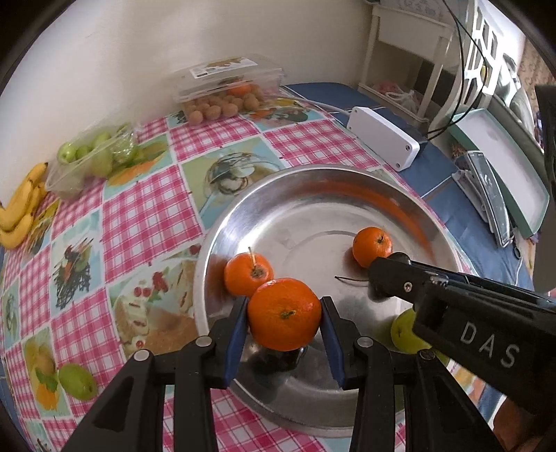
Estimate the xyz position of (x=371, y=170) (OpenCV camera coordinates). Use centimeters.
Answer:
(11.9, -9.8, 25.2)

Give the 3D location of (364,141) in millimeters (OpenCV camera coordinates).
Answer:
(126, -157, 281)

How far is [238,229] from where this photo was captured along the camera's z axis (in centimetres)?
17.6

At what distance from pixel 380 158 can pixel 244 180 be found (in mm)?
197

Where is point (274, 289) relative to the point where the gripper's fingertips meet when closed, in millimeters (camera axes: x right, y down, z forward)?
(-4, -13, -27)

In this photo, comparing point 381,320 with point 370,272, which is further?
point 381,320

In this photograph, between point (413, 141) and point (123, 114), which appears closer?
point (413, 141)

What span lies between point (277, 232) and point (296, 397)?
0.463 ft

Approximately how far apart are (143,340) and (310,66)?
1.944 ft

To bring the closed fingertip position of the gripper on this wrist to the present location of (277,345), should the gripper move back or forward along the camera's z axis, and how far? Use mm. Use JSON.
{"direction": "back", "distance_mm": 33}

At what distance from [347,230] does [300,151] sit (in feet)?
0.42

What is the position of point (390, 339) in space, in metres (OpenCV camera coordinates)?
(0.093, 0.081, 0.153)

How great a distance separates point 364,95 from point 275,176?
1.423ft

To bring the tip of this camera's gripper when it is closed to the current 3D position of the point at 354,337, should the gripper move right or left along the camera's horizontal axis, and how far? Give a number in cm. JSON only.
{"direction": "right", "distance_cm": 3.1}

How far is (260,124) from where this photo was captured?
28.6cm

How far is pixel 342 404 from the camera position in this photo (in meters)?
0.12

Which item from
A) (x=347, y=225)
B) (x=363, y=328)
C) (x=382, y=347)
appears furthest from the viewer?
(x=347, y=225)

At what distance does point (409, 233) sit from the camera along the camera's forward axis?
0.19 meters

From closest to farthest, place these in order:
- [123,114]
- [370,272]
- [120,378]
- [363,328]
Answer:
[120,378]
[370,272]
[363,328]
[123,114]

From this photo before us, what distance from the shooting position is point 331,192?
21.0 centimetres

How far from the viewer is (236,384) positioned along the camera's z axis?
4.25 inches

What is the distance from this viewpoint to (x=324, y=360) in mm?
146

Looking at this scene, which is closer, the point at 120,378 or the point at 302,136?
the point at 120,378

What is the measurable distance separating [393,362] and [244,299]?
7.9 cm

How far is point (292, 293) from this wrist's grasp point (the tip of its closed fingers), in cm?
3.0

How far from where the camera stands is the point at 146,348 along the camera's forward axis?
0.464 feet

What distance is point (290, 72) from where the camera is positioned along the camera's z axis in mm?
377
